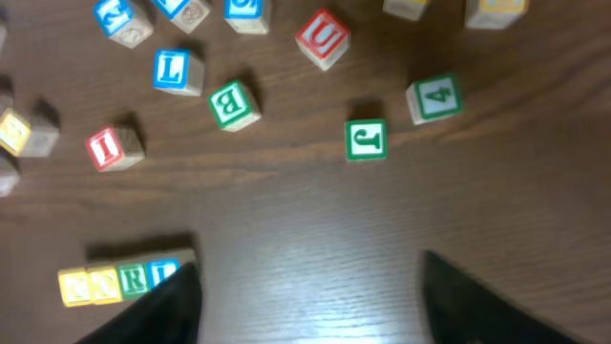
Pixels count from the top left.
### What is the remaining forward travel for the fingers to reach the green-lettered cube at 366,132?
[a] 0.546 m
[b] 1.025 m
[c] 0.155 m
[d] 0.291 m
[c]

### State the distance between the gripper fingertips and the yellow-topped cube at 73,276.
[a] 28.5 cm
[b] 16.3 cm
[a]

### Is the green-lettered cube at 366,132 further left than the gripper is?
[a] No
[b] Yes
[a]

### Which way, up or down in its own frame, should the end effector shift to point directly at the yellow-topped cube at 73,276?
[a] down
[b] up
[a]

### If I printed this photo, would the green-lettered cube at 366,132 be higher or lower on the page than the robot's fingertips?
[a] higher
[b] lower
[a]

